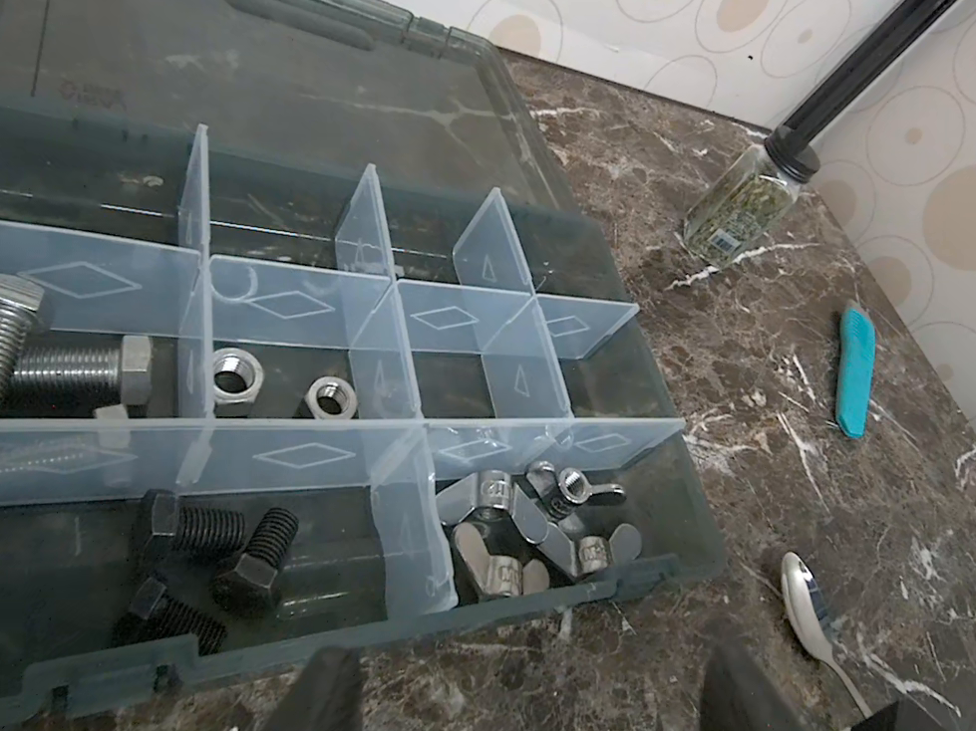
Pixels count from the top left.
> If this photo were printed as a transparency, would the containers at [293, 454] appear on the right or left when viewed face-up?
Left
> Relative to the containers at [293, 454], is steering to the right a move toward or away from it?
Away from
